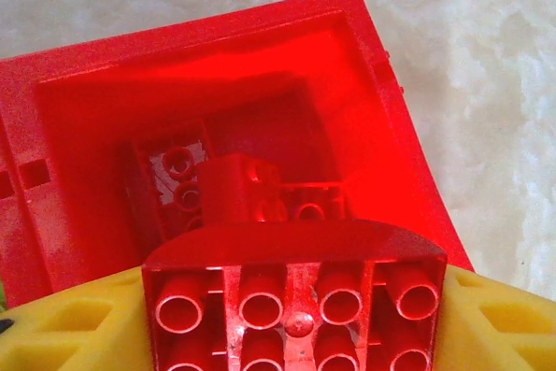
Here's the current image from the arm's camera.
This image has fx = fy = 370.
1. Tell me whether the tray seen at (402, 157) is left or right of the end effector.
right
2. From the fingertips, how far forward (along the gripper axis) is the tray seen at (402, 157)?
around 1.7 inches
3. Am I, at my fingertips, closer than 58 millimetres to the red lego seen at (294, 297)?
yes
